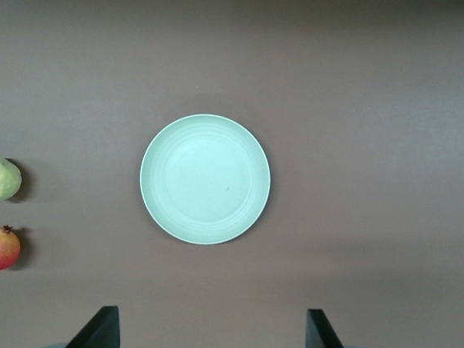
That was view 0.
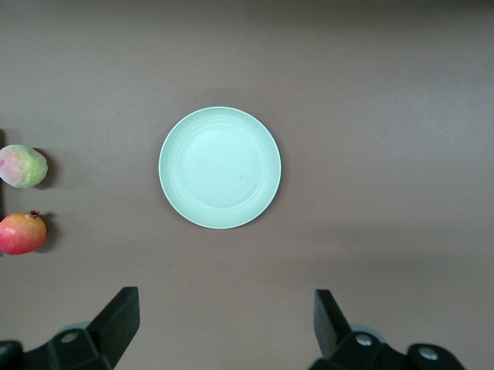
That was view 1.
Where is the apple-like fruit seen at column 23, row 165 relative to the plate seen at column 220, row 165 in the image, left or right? left
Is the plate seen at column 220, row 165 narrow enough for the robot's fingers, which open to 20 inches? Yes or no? yes
